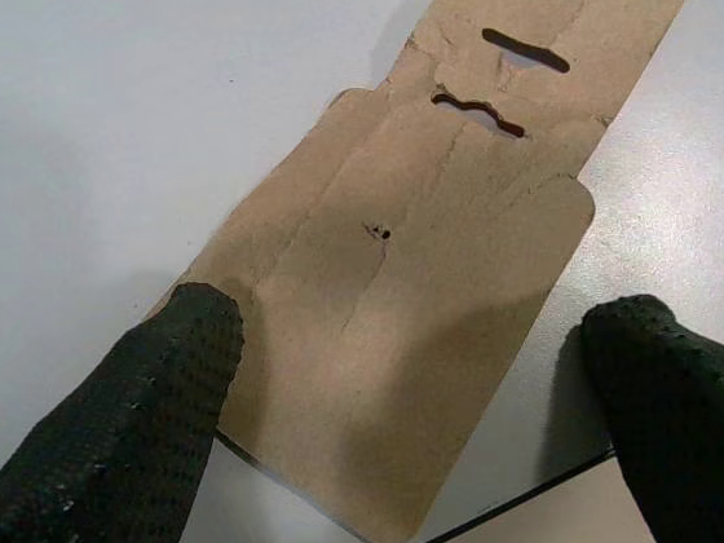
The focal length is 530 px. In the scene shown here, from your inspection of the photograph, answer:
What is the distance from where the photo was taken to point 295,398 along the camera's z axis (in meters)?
0.10

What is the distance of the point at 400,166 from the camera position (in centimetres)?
11.5

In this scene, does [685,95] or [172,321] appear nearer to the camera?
[172,321]

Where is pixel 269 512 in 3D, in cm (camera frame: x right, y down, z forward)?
(-1.6, 4.3, 9.3)

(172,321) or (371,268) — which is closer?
(172,321)

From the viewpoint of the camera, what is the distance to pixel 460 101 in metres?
0.12

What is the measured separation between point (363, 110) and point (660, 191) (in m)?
0.07

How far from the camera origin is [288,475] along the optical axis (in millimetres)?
95

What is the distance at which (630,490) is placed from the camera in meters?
0.08

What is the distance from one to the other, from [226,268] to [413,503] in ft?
0.19

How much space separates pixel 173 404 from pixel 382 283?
48mm

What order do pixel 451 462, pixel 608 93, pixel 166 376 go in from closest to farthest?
pixel 166 376
pixel 451 462
pixel 608 93

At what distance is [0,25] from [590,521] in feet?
0.62

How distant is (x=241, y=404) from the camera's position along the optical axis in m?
0.10

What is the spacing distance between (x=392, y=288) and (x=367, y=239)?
0.47 inches

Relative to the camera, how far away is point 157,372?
6.8cm

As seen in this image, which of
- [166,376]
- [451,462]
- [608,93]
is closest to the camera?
[166,376]

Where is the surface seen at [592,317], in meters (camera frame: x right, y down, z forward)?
(0.042, 0.008, 0.096)

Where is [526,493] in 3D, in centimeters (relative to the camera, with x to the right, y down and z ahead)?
(2.9, 4.0, 9.4)

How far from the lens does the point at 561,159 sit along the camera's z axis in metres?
0.11

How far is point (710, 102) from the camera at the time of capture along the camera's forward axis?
0.394 ft

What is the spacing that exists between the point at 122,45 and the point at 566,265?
0.413 feet

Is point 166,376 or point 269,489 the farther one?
point 269,489
